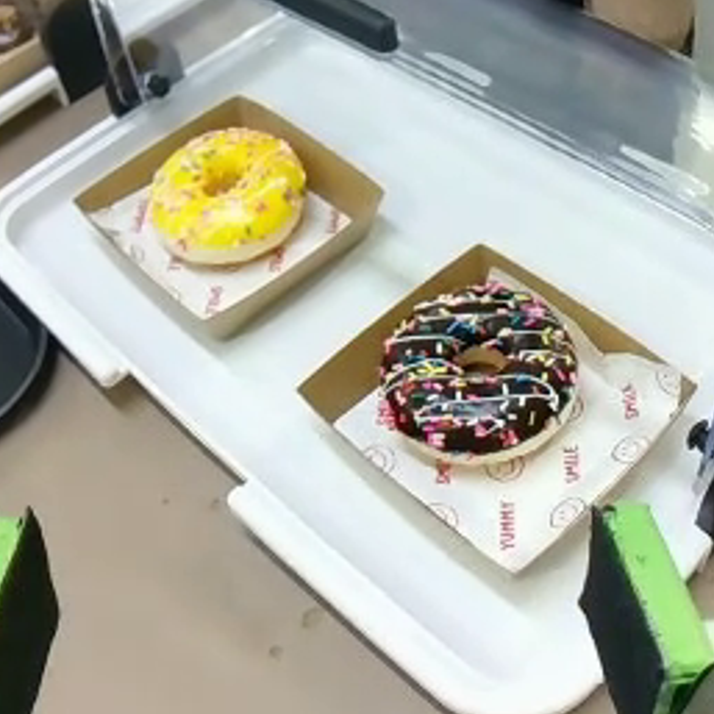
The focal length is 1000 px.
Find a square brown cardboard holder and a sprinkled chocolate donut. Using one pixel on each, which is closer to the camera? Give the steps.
Square brown cardboard holder: at (334, 179), depth ≈ 58.3 cm
Sprinkled chocolate donut: at (482, 362), depth ≈ 46.1 cm
Depths: 46.1 < 58.3
Answer: sprinkled chocolate donut
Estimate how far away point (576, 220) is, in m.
0.567
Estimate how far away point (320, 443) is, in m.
0.483
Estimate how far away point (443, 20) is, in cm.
40.5
